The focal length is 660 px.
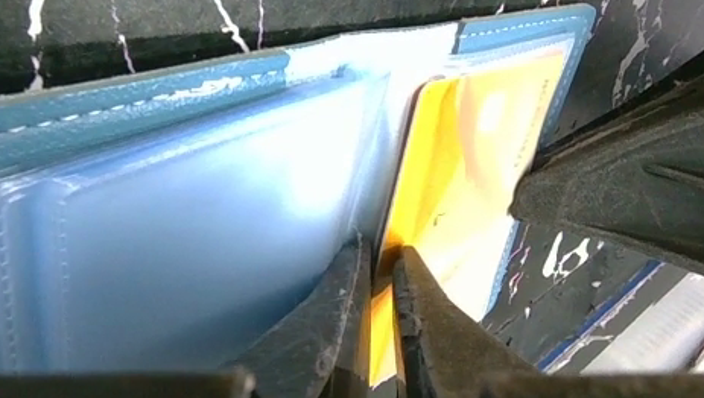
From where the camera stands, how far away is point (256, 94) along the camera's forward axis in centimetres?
10.0

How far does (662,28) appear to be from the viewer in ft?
0.68

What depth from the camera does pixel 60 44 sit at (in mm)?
82

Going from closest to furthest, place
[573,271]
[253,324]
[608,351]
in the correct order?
[253,324]
[573,271]
[608,351]

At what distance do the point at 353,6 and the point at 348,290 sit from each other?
48mm

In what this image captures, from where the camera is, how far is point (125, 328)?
0.10 m

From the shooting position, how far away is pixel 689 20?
21.7cm

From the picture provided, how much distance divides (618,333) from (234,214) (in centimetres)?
36.5

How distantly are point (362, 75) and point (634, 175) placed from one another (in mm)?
90

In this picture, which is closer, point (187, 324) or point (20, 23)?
point (20, 23)

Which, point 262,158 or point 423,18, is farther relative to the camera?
point 423,18

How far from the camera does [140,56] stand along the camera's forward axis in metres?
0.09

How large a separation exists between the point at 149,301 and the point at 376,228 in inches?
2.09

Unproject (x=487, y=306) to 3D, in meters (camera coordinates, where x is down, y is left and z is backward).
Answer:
(0.035, -0.045, -0.217)

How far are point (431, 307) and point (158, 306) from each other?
0.04m

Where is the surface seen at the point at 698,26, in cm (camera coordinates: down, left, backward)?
(-6.2, -12.5, -22.6)

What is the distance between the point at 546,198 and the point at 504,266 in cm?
4.4

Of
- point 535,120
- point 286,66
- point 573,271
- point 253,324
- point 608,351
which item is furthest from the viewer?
point 608,351

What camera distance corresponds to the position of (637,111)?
16.4cm

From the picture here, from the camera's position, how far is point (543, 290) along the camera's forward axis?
26.5 cm

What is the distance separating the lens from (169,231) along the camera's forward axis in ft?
0.32

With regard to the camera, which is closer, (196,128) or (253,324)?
(196,128)

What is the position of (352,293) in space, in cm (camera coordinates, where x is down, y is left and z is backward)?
(1.6, 0.0, -11.0)
